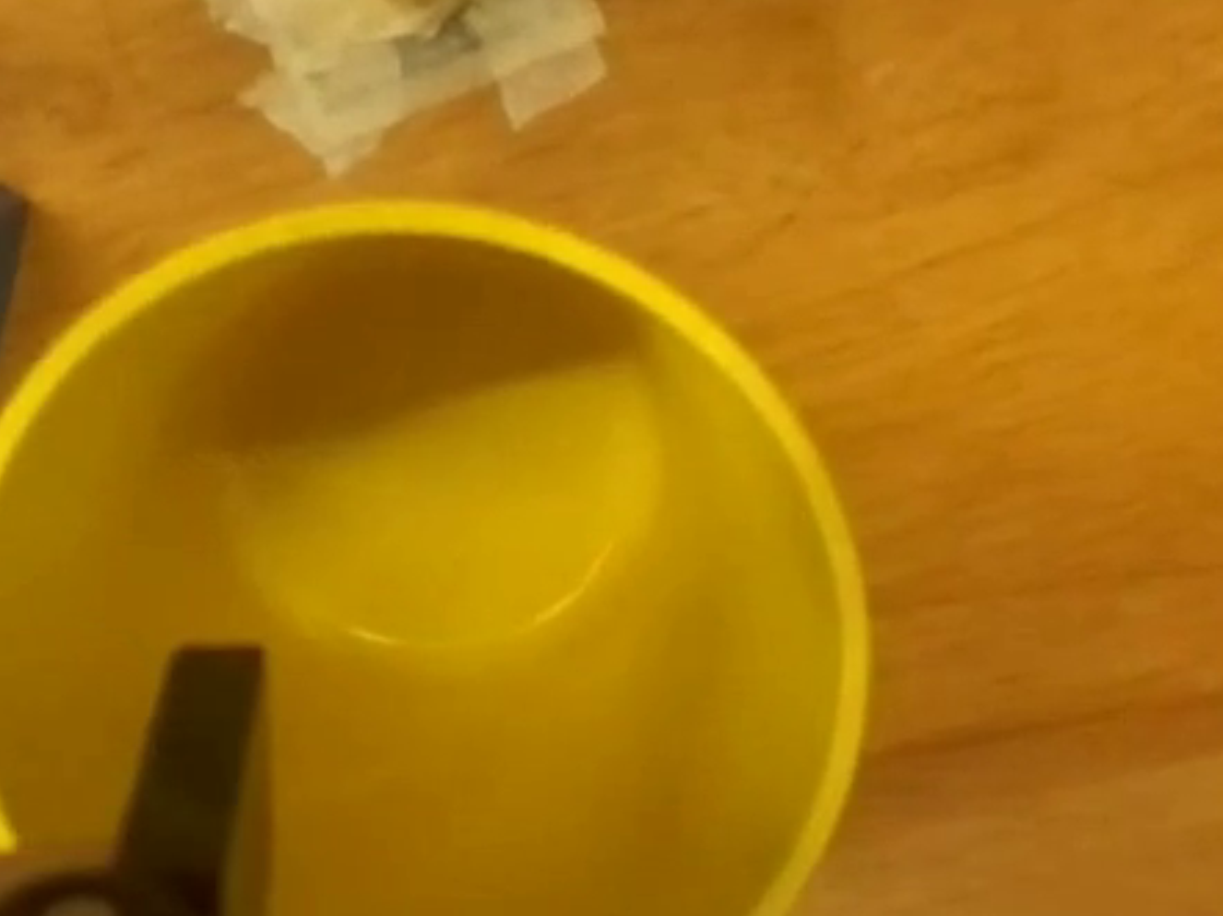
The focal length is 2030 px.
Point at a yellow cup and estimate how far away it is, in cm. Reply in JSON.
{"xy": [397, 449], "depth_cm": 25.0}
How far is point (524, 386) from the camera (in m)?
0.25
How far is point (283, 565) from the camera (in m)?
0.25
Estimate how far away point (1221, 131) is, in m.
0.24
